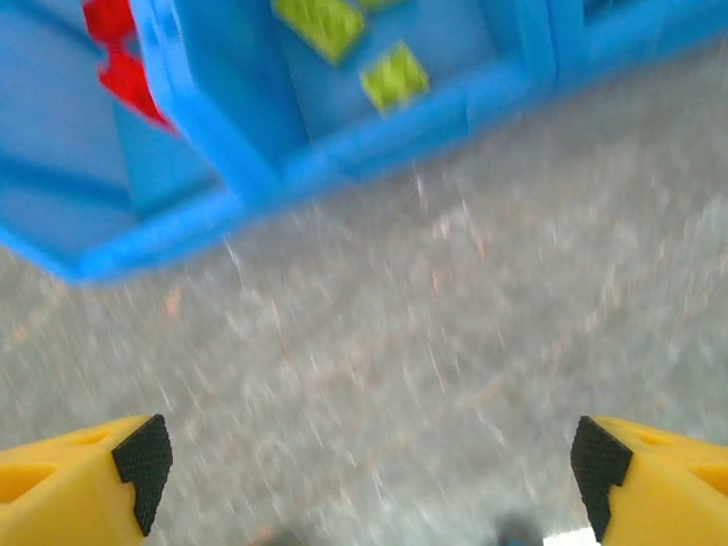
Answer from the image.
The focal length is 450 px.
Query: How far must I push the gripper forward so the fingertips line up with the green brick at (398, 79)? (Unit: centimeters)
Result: 20.4 cm along the approach axis.
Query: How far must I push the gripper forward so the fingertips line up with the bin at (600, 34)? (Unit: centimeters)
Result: 14.2 cm along the approach axis.
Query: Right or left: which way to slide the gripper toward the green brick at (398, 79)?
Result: Right for the green brick at (398, 79).
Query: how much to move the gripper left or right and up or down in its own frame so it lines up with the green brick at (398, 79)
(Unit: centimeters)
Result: It's 1.7 cm right and 6.0 cm up in the gripper's frame.
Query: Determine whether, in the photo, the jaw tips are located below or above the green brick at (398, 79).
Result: In the photo, the jaw tips are below the green brick at (398, 79).
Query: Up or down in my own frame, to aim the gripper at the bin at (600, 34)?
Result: To aim directly at the bin at (600, 34), the end effector must shift, in its own frame, up.
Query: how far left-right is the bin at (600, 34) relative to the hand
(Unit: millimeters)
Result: It comes to 97 mm right.
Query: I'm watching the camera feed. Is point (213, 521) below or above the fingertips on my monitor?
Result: In the photo, point (213, 521) is below the fingertips.
